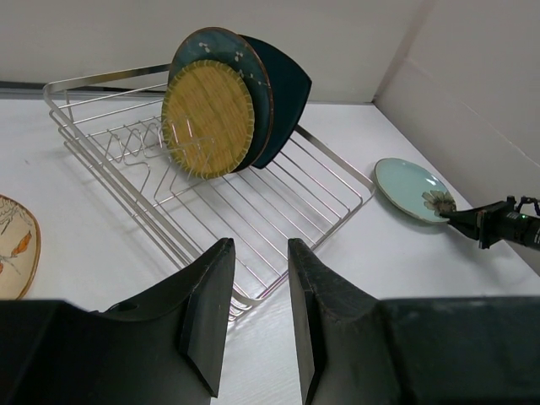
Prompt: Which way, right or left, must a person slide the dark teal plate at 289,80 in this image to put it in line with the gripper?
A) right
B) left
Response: B)

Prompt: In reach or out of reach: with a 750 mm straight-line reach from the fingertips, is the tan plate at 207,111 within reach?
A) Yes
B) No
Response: A)

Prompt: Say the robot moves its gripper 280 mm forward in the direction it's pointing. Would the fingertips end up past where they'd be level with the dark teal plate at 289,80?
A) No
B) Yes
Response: A)

